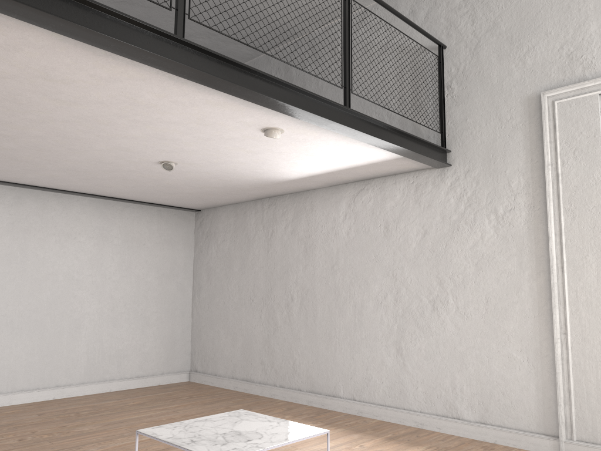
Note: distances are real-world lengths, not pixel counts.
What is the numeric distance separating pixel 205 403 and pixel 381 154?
11.4ft

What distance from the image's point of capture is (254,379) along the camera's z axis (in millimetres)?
6537

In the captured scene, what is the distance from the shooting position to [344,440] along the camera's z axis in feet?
14.6

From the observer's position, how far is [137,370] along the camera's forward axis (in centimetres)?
690

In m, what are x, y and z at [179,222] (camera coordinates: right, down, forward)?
(-1.76, -0.10, 7.56)

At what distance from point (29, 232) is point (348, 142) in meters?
4.06

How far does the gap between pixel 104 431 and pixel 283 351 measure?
87.9 inches

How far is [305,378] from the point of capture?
595 cm

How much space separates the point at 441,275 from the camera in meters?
4.90

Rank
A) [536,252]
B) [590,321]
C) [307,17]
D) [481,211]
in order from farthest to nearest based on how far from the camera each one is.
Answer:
[307,17] → [481,211] → [536,252] → [590,321]

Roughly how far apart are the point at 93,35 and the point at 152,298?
5.14m

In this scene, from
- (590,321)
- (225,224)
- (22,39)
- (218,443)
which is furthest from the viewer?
(225,224)

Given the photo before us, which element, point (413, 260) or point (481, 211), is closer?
point (481, 211)

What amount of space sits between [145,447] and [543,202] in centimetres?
383

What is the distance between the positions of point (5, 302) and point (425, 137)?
4901 mm

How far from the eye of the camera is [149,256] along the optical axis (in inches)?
282

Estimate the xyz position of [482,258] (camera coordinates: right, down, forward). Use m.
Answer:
(1.62, 0.26, 4.63)

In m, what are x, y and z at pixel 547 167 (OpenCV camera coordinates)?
(2.04, -0.52, 4.29)

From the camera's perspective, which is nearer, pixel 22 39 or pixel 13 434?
pixel 22 39

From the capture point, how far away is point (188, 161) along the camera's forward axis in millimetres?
4851

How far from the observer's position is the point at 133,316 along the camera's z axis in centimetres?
692

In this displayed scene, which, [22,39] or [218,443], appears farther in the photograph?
[218,443]

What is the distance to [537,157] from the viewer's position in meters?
4.38
